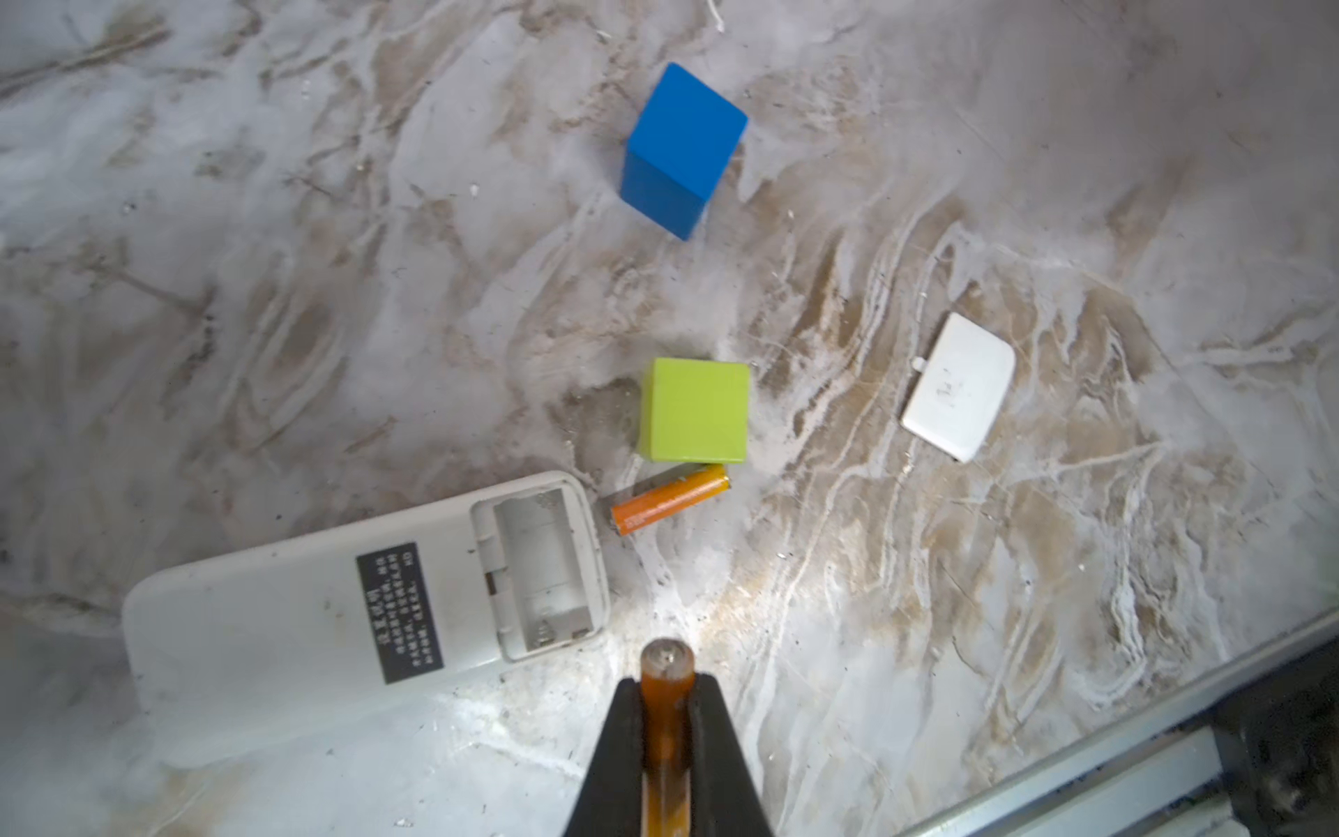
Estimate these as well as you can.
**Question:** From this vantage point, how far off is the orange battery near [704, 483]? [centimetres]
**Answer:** Approximately 16.5 centimetres

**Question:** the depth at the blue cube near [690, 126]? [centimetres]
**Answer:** Approximately 14.4 centimetres

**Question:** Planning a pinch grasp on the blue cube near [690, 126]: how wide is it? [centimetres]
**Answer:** Approximately 2.9 centimetres

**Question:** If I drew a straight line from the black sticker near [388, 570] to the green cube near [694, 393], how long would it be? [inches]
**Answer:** Approximately 4.1 inches

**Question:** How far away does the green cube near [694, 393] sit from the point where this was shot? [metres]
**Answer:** Approximately 0.144 metres

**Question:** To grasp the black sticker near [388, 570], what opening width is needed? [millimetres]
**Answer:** Approximately 17 millimetres

